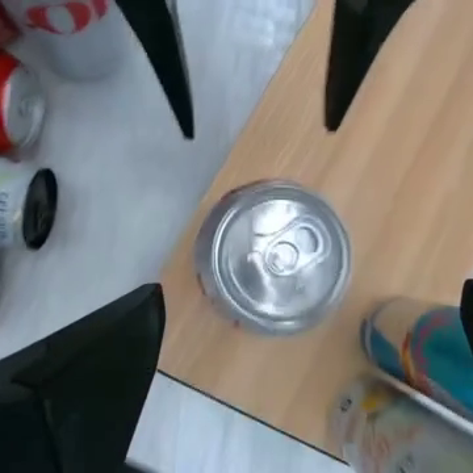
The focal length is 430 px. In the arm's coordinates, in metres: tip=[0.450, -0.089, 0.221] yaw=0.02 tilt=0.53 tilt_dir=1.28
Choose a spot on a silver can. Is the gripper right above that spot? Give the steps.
Silver can: at (273, 256)
Going straight down, the gripper lands at: (272, 306)
Gap right in the picture ≈ 0.000 m
Gap up in the picture ≈ 0.019 m
Picture right, in the arm's axes = (cos(yaw), sin(yaw)) = (cos(0.02), sin(0.02)) = (1.000, 0.020)
Picture up, in the arm's axes = (-sin(yaw), cos(yaw)) = (-0.020, 1.000)
Move = gap right * picture right + gap up * picture up = 0.000 * (1.000, 0.020) + 0.019 * (-0.020, 1.000) = (0.000, 0.019) m
Target = tip + move = (0.450, -0.089) + (0.000, 0.019) = (0.450, -0.070) m
Distance to move = sqrt(0.000^2 + 0.019^2) = 0.019 m
Lined up (within 0.02 m)? 0.019 < 0.02, so yes
